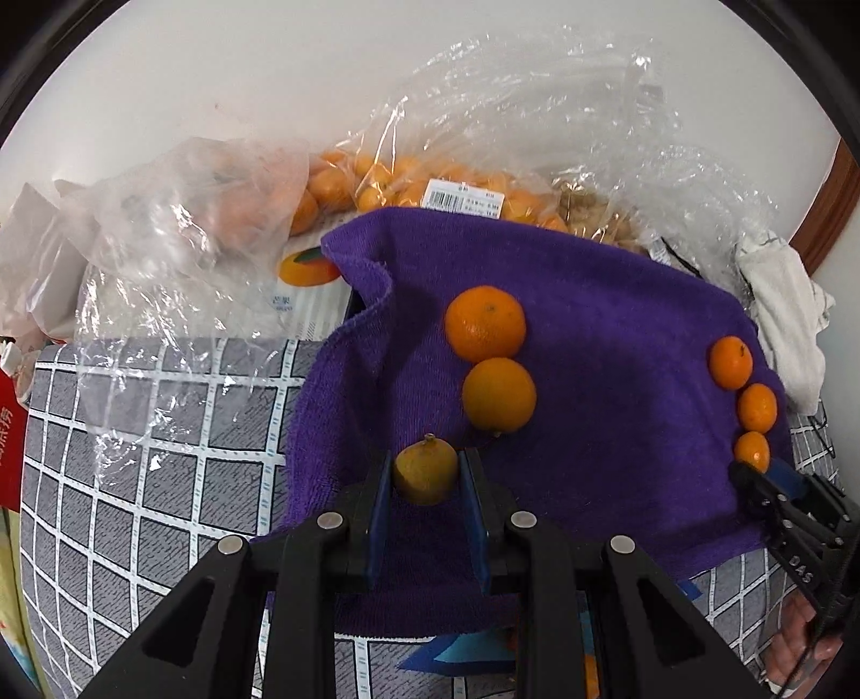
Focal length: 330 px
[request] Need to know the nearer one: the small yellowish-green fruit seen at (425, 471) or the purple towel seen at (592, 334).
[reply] small yellowish-green fruit
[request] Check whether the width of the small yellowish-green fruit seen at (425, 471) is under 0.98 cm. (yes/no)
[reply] No
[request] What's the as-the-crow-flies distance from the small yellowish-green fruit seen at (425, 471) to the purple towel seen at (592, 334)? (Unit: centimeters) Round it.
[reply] 15
